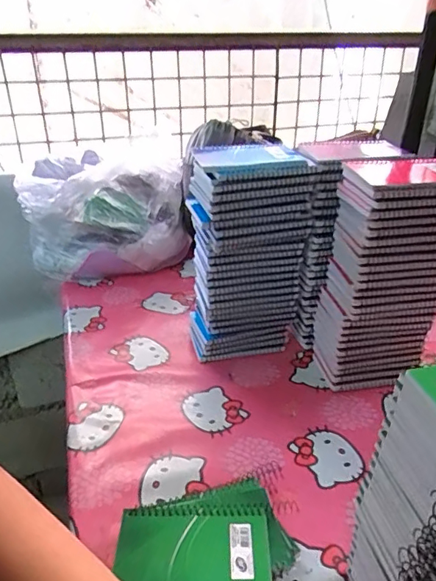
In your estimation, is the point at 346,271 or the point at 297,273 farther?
the point at 297,273

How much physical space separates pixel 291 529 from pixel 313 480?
0.071 m

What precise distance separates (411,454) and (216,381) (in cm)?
37.6

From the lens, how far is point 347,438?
0.583 meters

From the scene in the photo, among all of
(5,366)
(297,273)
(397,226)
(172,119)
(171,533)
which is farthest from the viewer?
(172,119)

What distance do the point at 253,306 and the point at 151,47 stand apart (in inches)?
23.11

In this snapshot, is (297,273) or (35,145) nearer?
(297,273)

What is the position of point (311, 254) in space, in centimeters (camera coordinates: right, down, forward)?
(12.9, -4.9, 66.8)

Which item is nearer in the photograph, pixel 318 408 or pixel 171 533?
pixel 171 533

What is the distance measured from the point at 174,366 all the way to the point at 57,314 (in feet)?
1.496

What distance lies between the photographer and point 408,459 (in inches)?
12.99

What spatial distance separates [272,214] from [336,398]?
0.259 m

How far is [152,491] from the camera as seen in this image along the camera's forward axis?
52.1 cm

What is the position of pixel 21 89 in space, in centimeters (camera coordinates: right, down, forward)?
(-36.9, -37.7, 93.7)

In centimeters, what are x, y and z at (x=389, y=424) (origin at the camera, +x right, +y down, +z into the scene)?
(12.3, 9.7, 34.6)

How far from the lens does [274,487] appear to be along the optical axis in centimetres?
49.2

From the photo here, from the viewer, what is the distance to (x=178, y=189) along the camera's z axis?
3.084ft

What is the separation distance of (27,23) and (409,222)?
58.90 inches

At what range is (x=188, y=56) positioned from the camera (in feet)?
3.237

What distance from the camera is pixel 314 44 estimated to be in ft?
3.431

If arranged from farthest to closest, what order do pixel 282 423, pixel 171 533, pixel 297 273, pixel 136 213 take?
pixel 136 213
pixel 297 273
pixel 282 423
pixel 171 533

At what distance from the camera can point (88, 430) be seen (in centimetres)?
59.2

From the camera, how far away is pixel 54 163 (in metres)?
0.915
